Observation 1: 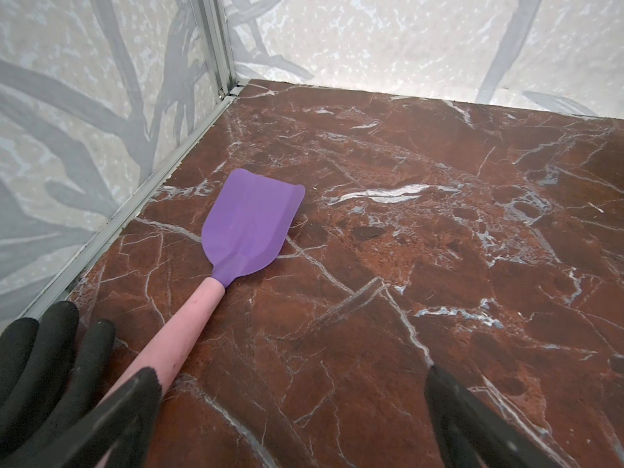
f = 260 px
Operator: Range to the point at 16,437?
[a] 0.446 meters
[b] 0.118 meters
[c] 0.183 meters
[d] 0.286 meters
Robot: b
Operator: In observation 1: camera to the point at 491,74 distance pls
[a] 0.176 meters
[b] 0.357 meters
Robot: b
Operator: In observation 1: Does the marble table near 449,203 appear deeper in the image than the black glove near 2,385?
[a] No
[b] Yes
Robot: b
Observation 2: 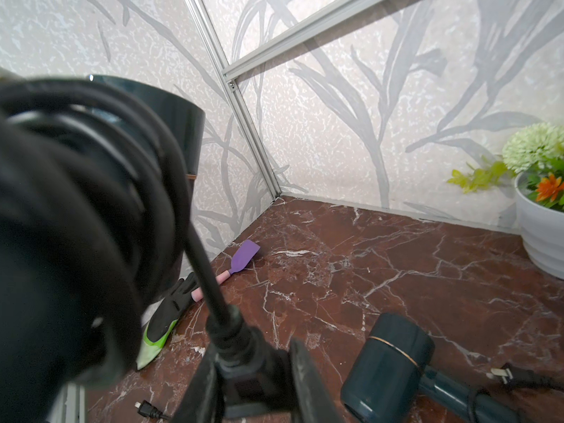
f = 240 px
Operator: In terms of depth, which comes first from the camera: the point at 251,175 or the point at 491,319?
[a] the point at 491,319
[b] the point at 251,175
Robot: a
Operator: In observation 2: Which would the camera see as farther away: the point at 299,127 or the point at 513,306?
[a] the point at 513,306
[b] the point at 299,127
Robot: b
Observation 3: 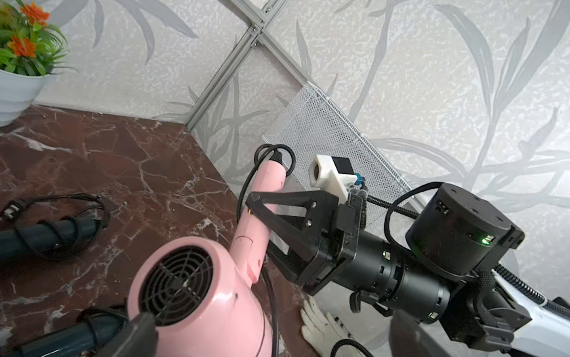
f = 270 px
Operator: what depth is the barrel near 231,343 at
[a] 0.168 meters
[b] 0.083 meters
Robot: a
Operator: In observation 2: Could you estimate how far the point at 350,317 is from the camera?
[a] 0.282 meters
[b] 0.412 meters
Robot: b
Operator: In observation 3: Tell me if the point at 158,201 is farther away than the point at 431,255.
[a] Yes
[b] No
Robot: a
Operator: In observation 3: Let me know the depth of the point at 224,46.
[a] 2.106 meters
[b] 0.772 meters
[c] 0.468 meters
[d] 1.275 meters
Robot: b
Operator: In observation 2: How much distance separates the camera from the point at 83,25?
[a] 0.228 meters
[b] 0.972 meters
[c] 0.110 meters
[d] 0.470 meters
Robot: d
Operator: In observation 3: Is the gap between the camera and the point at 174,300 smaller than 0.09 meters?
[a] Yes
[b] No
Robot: b
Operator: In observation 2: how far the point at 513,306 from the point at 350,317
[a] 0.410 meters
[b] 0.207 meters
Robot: b
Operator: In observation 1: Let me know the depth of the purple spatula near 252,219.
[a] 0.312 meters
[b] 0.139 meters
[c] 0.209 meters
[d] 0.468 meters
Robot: c
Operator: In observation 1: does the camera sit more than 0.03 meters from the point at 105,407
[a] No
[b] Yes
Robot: b
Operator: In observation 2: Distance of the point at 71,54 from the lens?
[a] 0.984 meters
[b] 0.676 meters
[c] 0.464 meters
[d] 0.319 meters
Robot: c
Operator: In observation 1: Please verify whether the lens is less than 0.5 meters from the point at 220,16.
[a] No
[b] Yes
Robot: b
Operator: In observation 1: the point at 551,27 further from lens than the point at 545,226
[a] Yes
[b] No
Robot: a
